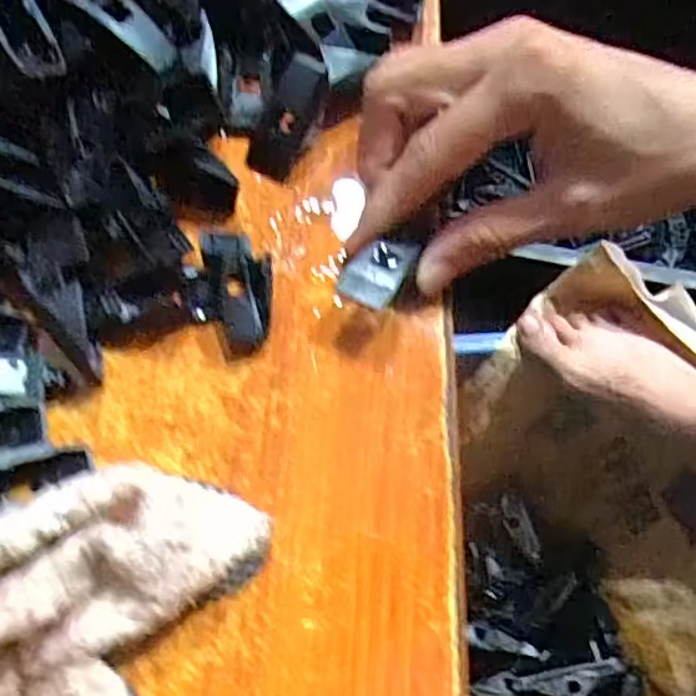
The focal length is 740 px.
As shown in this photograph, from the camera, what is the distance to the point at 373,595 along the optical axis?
20.8cm

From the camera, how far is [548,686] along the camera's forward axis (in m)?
0.56

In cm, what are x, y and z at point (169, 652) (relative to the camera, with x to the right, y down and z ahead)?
(-4.9, 8.3, 20.2)

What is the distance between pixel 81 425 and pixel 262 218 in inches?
3.66

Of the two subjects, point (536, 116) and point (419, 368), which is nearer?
point (536, 116)

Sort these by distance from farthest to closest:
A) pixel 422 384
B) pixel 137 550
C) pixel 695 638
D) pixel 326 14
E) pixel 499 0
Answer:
pixel 499 0
pixel 695 638
pixel 326 14
pixel 422 384
pixel 137 550

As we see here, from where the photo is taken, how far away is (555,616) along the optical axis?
594 mm

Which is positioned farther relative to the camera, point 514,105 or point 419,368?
point 419,368

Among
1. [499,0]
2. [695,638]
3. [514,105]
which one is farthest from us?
[499,0]

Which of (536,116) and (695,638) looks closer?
(536,116)

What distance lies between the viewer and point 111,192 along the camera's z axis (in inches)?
9.57

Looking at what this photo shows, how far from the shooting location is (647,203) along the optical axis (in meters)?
0.23

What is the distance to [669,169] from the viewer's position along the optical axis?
0.22 metres

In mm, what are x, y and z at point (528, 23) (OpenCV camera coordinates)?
(53, -96, 219)

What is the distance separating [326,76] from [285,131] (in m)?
0.03

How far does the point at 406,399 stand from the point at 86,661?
0.378 feet

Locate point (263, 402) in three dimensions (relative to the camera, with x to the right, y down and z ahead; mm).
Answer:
(-27, 17, 232)

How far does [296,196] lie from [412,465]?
0.11 meters

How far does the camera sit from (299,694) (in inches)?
7.75

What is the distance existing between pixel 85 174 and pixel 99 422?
0.267 ft

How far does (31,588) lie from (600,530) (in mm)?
522

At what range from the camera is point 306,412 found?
0.23m

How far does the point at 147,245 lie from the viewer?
0.807ft
